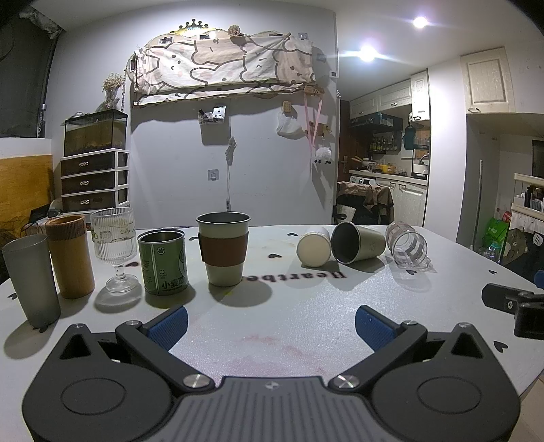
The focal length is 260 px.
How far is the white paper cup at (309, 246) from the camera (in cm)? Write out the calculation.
Real size ≈ 6.2 cm
Edge pixels: (297, 246), (330, 246)
Size in pixels = 330 - 297 = 33 px
Depth = focal length · real size / size in pixels = 260 · 6.2 / 33 = 48.8 cm
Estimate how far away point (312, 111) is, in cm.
120.5
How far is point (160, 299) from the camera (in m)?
0.34
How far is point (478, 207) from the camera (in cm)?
139.5
